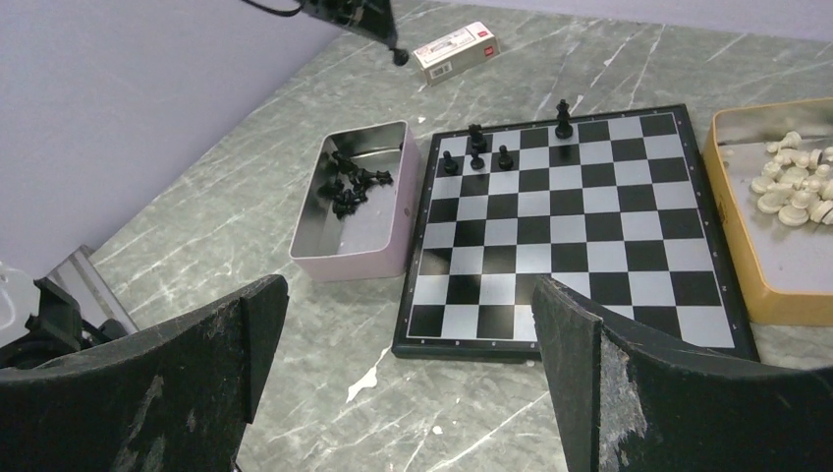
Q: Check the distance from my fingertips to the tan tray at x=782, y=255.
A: 36.1 centimeters
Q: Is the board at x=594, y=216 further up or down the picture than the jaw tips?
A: up
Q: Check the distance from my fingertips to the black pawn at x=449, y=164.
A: 35.7 centimeters
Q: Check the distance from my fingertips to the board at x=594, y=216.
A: 30.5 centimeters
